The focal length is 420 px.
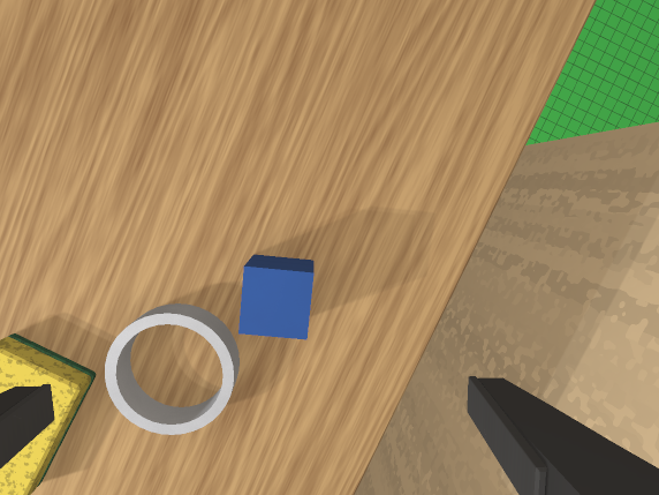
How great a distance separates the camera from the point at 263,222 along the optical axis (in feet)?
1.018

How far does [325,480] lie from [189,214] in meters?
0.240

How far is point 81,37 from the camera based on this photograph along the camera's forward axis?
28.5 cm

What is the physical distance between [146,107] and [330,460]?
0.306m

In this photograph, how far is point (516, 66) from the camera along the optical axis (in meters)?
0.301

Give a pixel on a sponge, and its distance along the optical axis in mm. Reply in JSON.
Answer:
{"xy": [29, 369], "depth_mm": 294}

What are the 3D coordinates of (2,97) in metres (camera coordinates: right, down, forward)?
(-0.230, -0.106, 0.289)

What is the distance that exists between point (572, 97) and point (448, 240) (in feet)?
3.464

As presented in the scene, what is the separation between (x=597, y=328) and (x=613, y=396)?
85mm

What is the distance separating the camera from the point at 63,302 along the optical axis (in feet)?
1.028

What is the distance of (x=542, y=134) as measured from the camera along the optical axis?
1132mm

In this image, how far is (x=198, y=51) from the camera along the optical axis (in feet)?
0.951

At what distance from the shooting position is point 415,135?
1.002ft

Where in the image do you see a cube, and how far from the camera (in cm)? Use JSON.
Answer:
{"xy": [277, 297], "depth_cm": 27.3}

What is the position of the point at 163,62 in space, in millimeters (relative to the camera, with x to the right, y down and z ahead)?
(-117, -130, 290)

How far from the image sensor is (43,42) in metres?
0.285
